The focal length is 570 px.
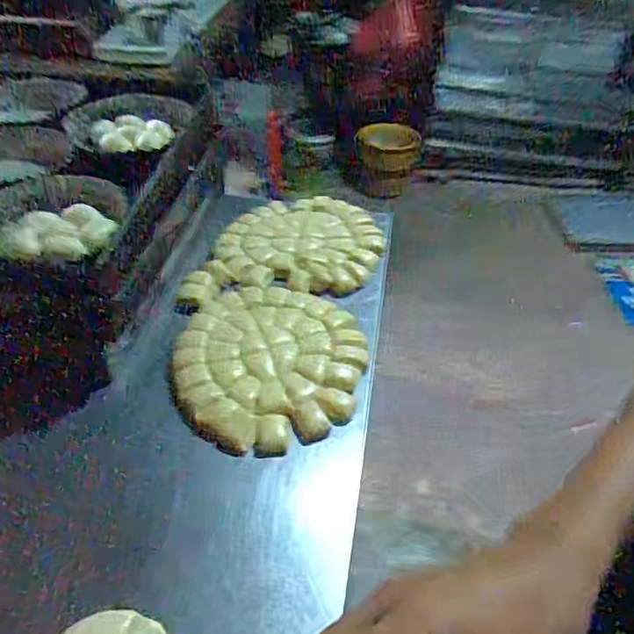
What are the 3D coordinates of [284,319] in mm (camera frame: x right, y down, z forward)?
(-39, 3, 702)

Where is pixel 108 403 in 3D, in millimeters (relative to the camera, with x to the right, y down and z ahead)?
(-212, 88, 579)

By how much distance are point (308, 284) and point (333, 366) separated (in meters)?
0.165

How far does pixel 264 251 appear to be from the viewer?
2.661 ft

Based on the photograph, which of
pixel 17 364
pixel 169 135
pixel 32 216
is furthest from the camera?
pixel 169 135

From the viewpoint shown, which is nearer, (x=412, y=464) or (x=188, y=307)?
(x=412, y=464)

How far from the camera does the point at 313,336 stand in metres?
0.688

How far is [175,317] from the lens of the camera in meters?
0.684

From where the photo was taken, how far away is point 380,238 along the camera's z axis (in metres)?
0.843

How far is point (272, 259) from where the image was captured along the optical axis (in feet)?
2.640

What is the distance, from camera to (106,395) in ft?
1.909

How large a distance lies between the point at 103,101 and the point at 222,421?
508 mm

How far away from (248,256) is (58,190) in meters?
0.253

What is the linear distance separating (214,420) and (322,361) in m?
0.142

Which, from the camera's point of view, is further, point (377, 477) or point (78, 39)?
point (78, 39)

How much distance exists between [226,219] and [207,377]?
12.71 inches

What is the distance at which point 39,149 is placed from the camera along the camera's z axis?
0.760 m

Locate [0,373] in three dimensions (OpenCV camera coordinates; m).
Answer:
(-0.322, 0.058, 0.581)

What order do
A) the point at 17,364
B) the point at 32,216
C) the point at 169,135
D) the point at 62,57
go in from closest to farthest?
the point at 17,364, the point at 32,216, the point at 62,57, the point at 169,135

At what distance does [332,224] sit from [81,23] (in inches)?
16.28

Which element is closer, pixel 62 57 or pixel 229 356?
pixel 229 356

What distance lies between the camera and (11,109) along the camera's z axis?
2.488ft

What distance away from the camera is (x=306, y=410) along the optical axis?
1.993ft
